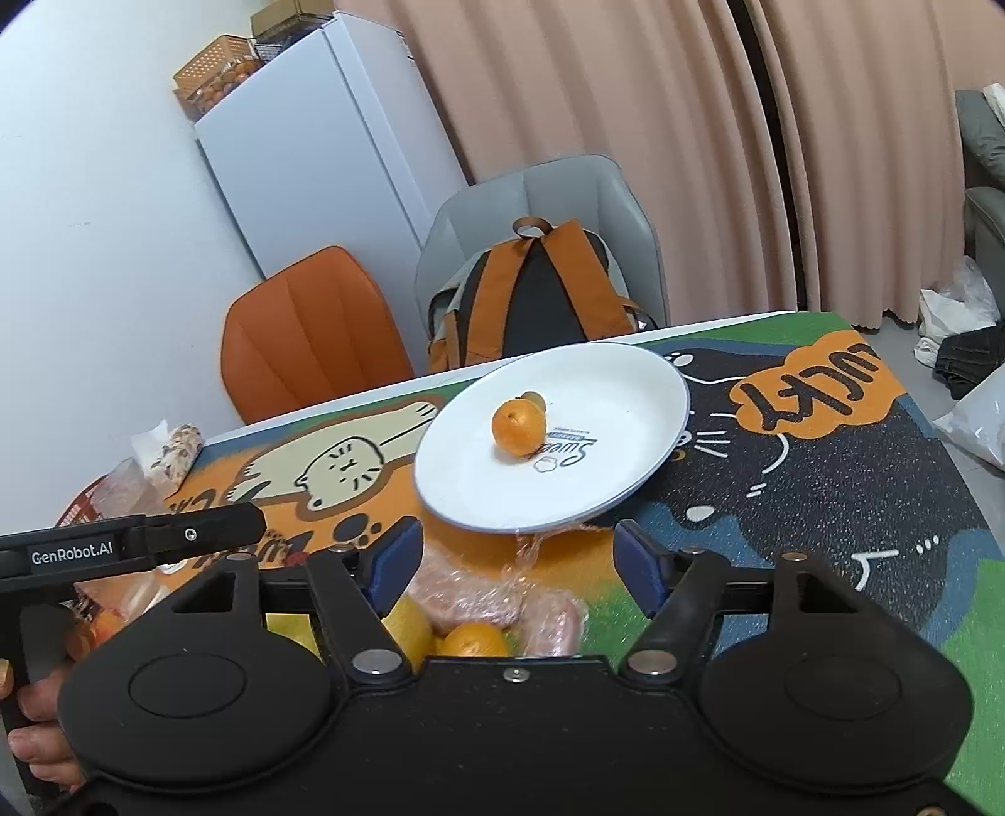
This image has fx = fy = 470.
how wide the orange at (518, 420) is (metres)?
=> 0.041 m.
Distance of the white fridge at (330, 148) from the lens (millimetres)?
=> 936 mm.
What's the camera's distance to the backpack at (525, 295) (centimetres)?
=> 73.1 cm.
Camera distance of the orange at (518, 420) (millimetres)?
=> 347 mm.
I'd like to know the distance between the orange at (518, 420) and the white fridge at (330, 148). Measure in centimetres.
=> 98.3 cm.
